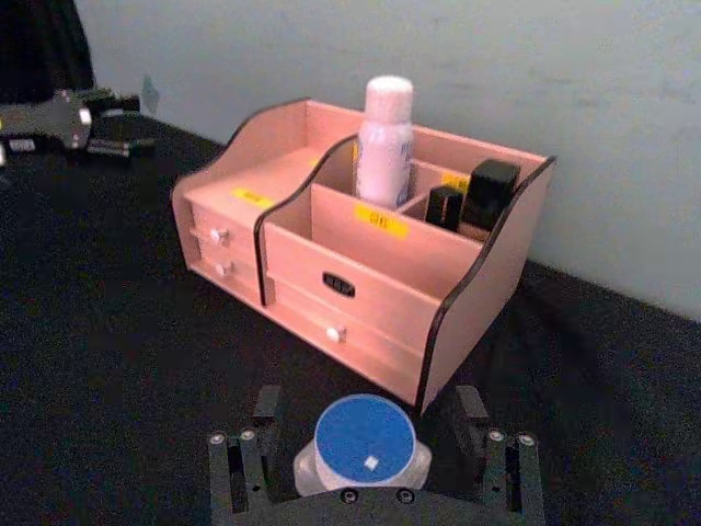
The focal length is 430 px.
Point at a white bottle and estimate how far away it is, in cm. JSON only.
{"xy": [386, 136], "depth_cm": 32.5}
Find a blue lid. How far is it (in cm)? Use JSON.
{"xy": [366, 437], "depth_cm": 22.5}
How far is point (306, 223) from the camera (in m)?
0.385
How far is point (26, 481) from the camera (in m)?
0.259
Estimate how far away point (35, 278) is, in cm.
42.0
